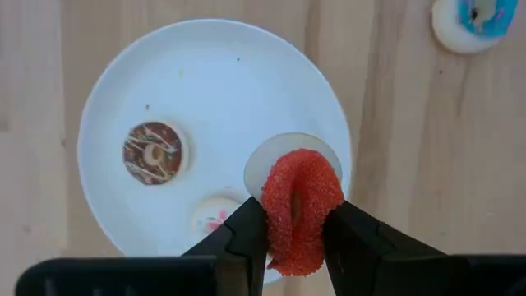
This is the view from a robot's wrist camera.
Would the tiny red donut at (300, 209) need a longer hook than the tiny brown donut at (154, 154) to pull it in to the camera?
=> no
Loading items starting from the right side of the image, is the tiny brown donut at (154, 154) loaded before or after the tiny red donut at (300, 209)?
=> after
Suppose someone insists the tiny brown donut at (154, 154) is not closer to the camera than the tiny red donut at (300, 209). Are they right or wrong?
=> right
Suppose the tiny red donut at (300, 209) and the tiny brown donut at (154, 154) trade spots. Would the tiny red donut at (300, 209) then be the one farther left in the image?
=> yes
